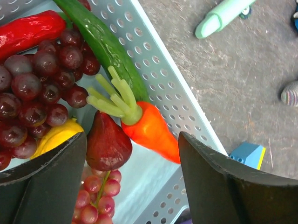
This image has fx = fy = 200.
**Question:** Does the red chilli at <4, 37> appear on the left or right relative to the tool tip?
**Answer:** Left.

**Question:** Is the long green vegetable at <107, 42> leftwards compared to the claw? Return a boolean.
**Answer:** True

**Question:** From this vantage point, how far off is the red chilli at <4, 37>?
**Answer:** 6.3 inches.

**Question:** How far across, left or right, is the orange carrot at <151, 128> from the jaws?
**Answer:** Right 0.7 inches.

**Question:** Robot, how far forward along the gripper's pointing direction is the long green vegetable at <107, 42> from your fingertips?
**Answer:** 3.0 inches.

